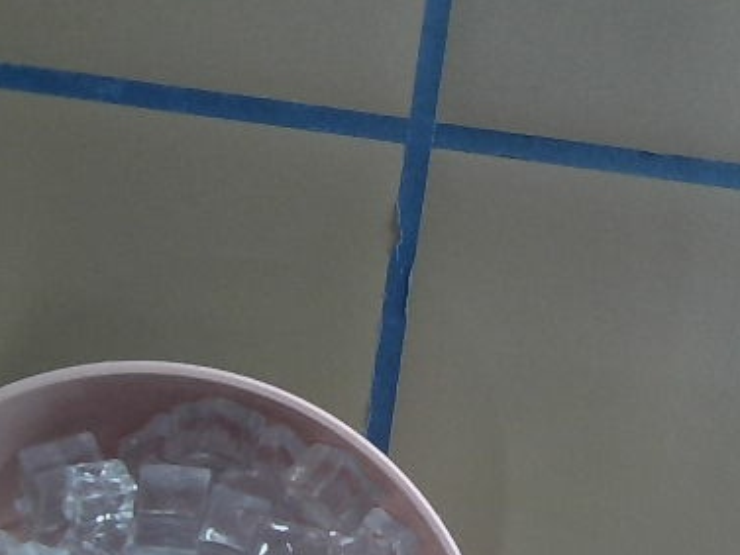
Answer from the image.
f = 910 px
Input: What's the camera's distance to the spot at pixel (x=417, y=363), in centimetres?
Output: about 35.2 cm
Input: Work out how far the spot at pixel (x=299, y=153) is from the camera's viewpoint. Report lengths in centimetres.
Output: about 36.2 cm
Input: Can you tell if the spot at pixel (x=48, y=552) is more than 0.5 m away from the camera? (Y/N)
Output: N
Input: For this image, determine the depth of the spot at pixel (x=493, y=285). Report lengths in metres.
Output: about 0.352 m
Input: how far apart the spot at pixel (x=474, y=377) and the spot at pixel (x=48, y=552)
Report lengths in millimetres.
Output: about 161 mm
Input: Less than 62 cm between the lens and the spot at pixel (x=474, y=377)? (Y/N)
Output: Y
